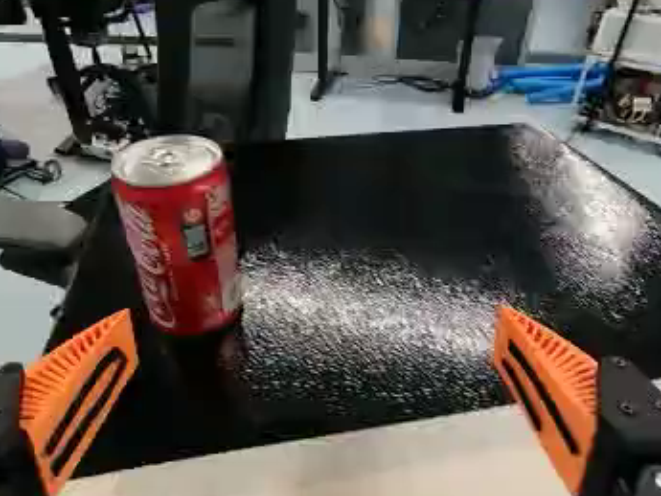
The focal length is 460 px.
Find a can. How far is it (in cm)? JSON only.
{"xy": [177, 236], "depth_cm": 23.1}
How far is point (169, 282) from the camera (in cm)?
24.6
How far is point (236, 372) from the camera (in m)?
0.257
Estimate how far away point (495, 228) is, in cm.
37.4
